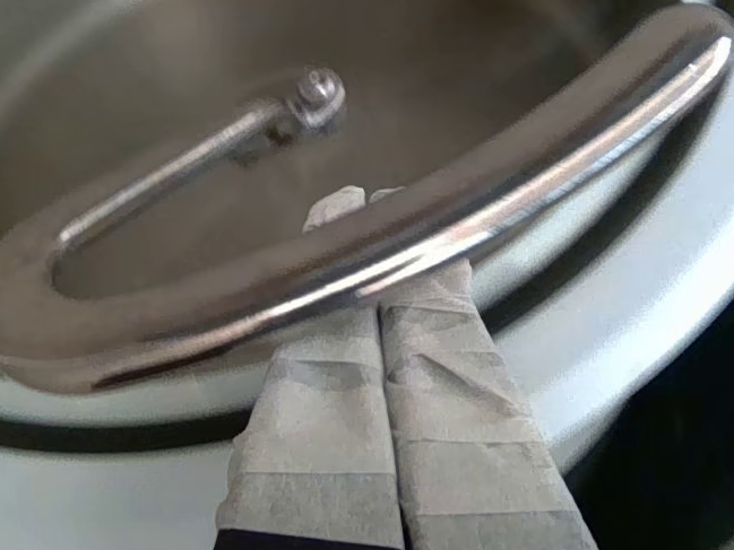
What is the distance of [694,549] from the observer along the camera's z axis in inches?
10.19

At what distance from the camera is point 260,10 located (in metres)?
0.350

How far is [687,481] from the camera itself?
270 mm

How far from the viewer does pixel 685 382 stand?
28.7 centimetres

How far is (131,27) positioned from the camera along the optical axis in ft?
1.136

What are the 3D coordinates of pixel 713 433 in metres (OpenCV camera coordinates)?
(0.124, 0.057, 0.277)

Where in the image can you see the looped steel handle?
(372,272)

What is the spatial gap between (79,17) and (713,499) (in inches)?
13.05

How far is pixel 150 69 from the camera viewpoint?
34.5 centimetres

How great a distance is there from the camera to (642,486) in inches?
10.64

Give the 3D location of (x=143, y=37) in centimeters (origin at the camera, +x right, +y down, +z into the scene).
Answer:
(-10.9, -11.5, 34.7)

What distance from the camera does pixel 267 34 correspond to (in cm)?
34.9

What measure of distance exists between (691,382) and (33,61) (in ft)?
1.011
